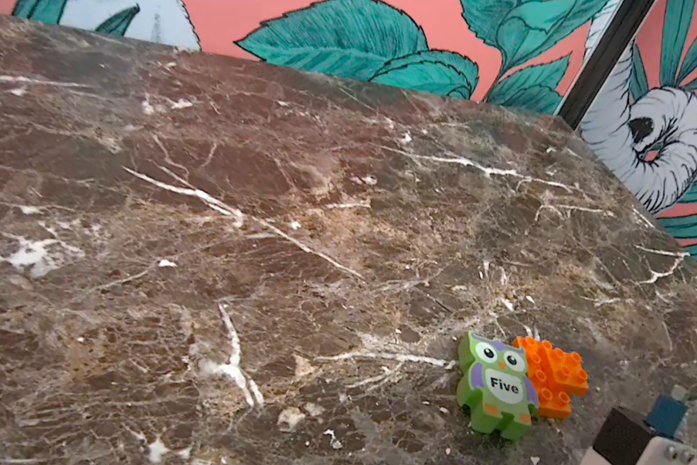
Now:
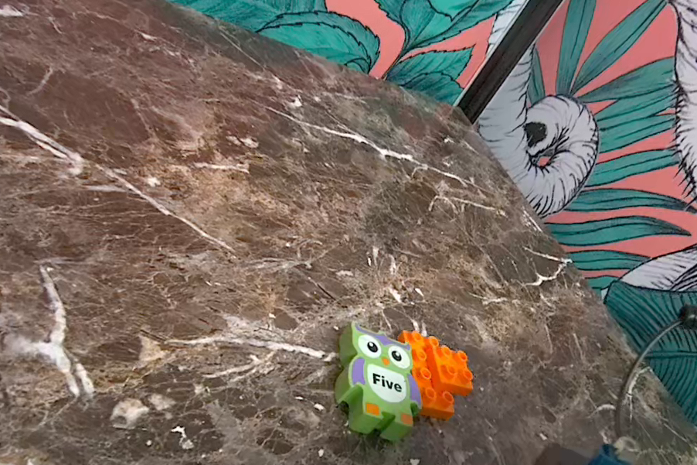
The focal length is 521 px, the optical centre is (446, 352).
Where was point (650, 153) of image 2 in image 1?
out of view
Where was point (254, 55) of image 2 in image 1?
[368, 102]
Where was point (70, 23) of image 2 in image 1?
[225, 104]
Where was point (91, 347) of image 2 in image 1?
[259, 366]
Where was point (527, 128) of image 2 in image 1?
[632, 124]
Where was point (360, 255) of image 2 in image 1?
[472, 270]
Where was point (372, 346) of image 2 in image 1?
[488, 352]
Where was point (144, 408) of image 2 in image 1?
[302, 415]
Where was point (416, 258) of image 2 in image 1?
[525, 267]
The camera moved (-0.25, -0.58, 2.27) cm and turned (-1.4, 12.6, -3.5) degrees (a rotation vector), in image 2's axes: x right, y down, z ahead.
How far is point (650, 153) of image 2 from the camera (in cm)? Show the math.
Same point in image 1: out of view, so can't triangulate
Depth: about 72.7 cm
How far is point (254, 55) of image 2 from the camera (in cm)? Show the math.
Same point in image 1: (368, 102)
Lens distortion: small, but non-square pixels can throw off triangulation
Depth: about 50.6 cm
